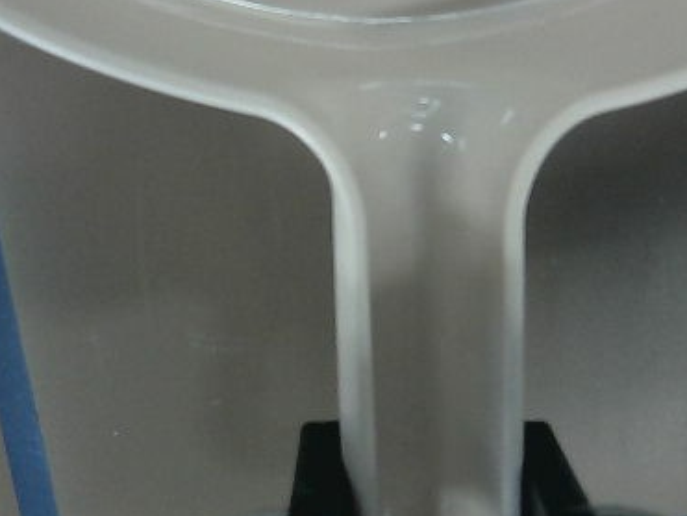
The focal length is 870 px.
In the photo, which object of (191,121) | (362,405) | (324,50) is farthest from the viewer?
(191,121)

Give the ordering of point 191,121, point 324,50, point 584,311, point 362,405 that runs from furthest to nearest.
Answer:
point 584,311
point 191,121
point 324,50
point 362,405

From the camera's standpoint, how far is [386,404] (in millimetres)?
149

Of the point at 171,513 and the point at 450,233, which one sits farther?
the point at 171,513

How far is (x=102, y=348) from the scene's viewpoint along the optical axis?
0.758 feet

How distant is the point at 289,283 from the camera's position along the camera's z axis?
0.762 ft

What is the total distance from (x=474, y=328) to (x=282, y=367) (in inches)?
3.92

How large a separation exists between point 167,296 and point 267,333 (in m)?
0.03

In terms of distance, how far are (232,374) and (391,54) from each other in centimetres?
10.3

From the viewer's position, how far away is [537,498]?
0.12 metres

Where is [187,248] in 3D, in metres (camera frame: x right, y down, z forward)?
(-0.040, -0.002, 0.227)

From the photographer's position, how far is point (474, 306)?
148 mm

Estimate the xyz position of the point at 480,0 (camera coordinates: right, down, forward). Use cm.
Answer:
(3.2, -5.9, 19.9)

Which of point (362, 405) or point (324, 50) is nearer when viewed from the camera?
point (362, 405)

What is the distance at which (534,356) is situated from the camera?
246 millimetres

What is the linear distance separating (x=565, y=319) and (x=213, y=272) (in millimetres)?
99

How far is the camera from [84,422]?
0.23 metres

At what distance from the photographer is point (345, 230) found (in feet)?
0.48

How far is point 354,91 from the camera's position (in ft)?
0.50

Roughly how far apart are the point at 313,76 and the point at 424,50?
3.2 centimetres

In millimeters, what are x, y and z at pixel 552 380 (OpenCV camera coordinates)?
(60, 35, 248)

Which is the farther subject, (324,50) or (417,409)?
(324,50)

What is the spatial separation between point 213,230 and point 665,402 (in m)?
0.14
